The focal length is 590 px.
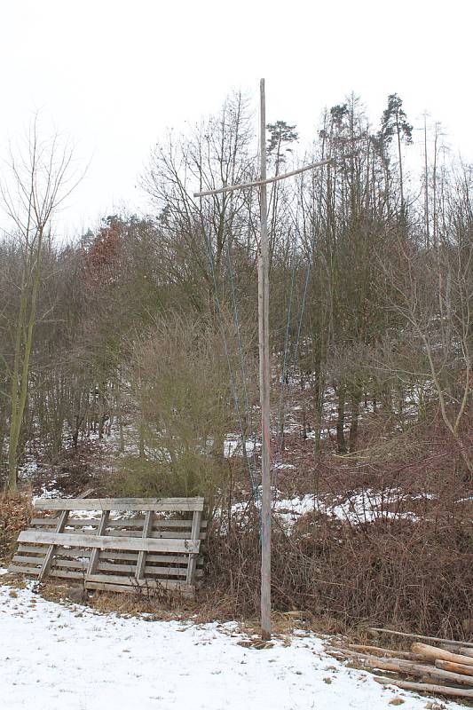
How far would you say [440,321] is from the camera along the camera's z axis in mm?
13156

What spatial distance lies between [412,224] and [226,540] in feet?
41.6

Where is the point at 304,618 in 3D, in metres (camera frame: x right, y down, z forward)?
(1.01, 3.87, 8.70)

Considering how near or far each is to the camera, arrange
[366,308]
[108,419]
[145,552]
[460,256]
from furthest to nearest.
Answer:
[108,419] > [366,308] > [460,256] > [145,552]

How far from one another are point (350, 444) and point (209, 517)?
6.25m

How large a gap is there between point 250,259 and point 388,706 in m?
14.6

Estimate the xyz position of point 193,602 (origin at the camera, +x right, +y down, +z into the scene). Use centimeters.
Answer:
(-67, 383, 914)

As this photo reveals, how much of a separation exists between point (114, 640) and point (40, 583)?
10.8 ft

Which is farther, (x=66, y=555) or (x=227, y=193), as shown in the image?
(x=227, y=193)

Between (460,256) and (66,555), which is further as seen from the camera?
(460,256)

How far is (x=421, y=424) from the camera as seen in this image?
1160cm

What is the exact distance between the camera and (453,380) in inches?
509

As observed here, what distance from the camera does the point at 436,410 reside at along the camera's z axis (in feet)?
38.7

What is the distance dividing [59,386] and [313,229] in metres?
11.0

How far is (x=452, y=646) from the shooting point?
23.3ft

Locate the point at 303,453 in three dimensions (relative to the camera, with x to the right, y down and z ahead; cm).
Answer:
(164, 238, 1433)

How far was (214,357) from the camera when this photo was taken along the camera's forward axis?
1219cm

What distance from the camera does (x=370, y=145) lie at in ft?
77.5

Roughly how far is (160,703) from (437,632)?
4.34 metres

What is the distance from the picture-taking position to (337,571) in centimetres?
909

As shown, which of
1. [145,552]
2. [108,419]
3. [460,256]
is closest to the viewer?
[145,552]

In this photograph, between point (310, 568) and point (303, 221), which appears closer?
point (310, 568)

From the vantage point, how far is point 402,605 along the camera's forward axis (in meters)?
8.52
